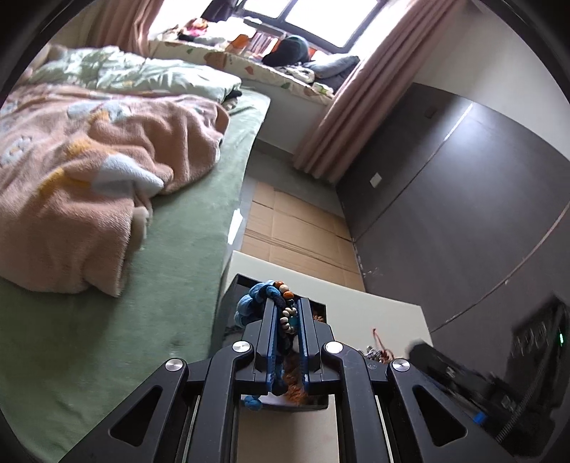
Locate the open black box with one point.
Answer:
(232, 303)

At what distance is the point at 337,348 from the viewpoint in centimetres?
8.0

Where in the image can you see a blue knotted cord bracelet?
(265, 296)

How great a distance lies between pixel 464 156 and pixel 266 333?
1145mm

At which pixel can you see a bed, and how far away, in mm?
(185, 271), 243 mm

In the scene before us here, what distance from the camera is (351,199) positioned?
1560 millimetres

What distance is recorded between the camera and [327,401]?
15.8 centimetres

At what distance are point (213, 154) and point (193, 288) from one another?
0.27 metres

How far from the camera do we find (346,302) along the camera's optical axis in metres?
0.34

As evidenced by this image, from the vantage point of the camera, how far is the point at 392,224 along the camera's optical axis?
1.09m

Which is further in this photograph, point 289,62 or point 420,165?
point 289,62

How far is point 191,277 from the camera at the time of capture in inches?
9.54

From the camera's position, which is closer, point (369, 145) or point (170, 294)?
point (170, 294)

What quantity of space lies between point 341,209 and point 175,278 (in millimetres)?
1545

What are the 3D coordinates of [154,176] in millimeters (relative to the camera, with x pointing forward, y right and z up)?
(238, -173, 93)

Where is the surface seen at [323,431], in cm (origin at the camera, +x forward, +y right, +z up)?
(18.5, 4.2, -21.1)

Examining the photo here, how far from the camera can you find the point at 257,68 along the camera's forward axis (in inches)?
45.40

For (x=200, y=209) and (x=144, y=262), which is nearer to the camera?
(x=144, y=262)

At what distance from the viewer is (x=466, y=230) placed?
2.154 ft

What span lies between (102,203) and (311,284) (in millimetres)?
298
